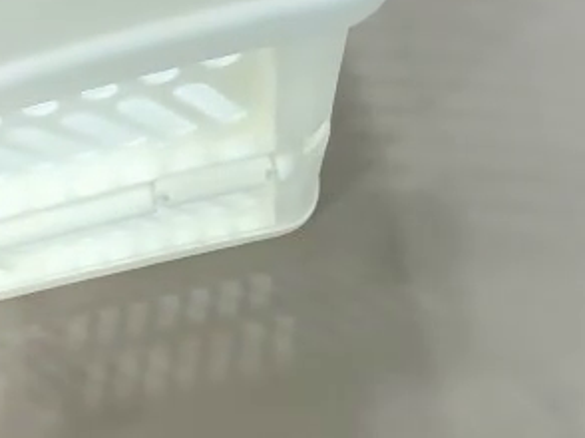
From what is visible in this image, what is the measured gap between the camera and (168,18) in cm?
8.8

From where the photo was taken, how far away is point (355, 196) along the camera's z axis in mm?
259

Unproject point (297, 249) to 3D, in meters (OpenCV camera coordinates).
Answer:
(0.002, 0.011, 0.254)

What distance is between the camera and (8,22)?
7.8 centimetres

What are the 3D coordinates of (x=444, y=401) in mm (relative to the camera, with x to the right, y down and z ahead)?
(54, 63, 244)

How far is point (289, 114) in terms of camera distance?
145 mm

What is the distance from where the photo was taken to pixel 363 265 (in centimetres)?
25.4

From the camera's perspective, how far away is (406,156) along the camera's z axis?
0.263 m

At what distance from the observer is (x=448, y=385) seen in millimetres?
246

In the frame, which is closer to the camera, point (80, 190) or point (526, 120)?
point (80, 190)

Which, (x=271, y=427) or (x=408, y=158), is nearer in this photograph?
(x=271, y=427)

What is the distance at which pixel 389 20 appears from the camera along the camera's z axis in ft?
0.903

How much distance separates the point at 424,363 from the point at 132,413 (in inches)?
4.08

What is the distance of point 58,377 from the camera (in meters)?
0.242

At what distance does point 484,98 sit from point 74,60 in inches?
8.22

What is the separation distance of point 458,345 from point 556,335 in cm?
3.8

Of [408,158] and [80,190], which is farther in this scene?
[408,158]

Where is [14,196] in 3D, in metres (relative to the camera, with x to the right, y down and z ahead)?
(-0.061, -0.006, 0.151)

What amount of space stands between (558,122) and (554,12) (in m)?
0.049

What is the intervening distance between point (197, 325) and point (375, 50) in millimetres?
123

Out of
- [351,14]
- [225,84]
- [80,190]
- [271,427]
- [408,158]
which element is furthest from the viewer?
[408,158]

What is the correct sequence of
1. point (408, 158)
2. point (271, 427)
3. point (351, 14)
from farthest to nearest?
1. point (408, 158)
2. point (271, 427)
3. point (351, 14)
